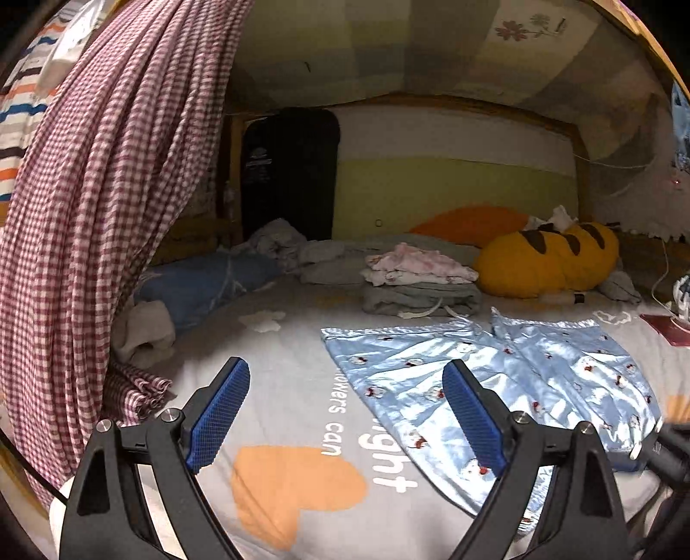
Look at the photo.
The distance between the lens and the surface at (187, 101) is 23 cm.
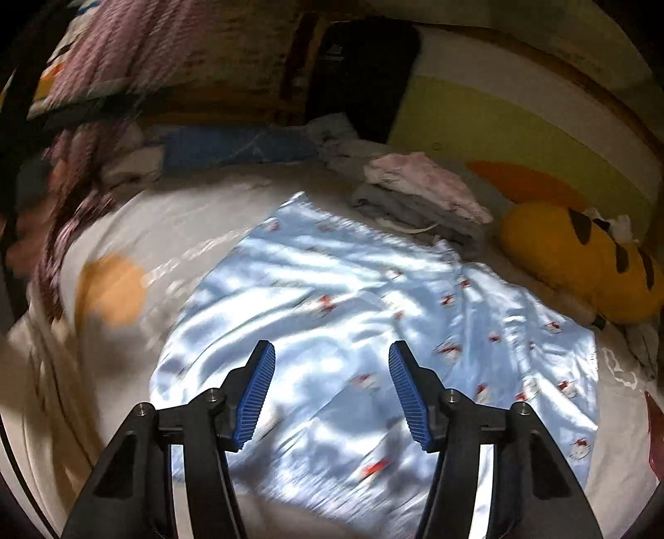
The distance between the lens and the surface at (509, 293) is 28 cm.
